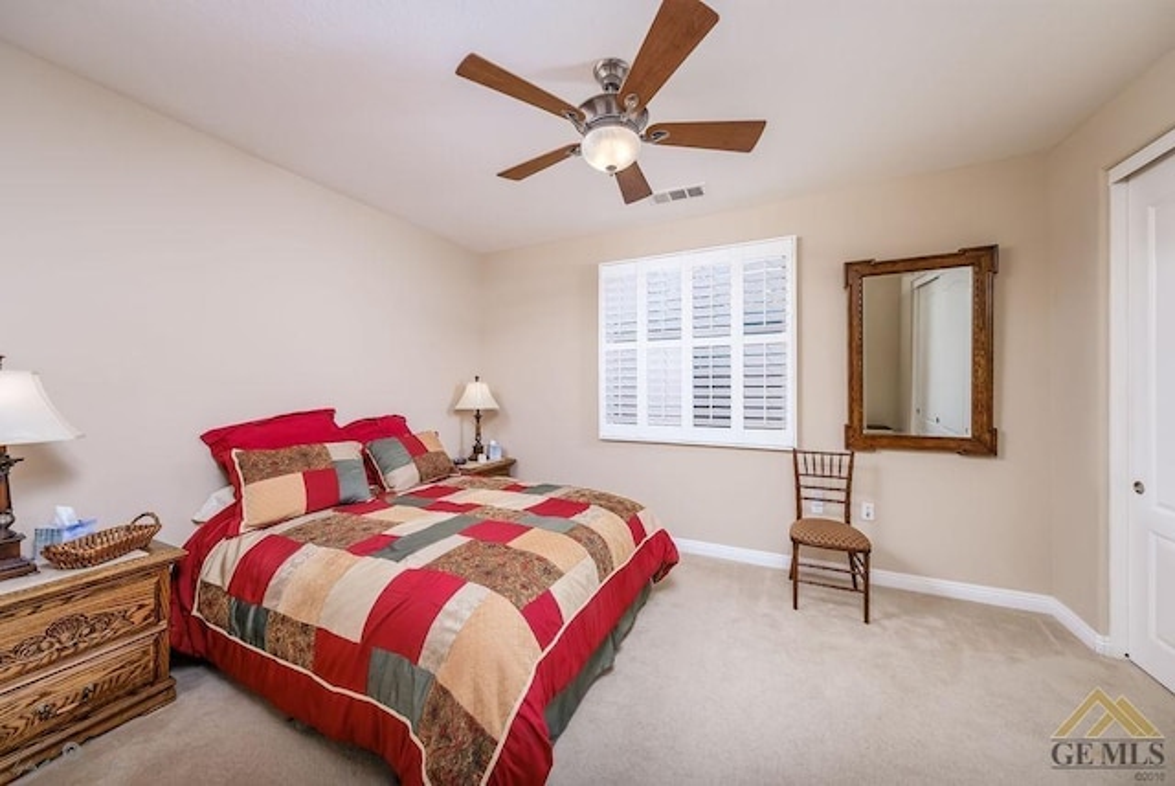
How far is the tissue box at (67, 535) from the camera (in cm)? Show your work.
Edges: (32, 551), (95, 520)
True size ≈ 27.4 cm
Apparent size = √((95 − 32)² + (551 − 520)²) = 70 px
Focal length ≈ 450 px
Depth = focal length × true size / apparent size = 450 × 27.4 / 70 = 176.1 cm
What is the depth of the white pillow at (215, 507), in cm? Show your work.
Edges: (191, 520), (233, 489)
True size ≈ 27.1 cm
Apparent size = √((233 − 191)² + (520 − 489)²) = 52 px
Depth = focal length × true size / apparent size = 450 × 27.1 / 52 = 234.5 cm
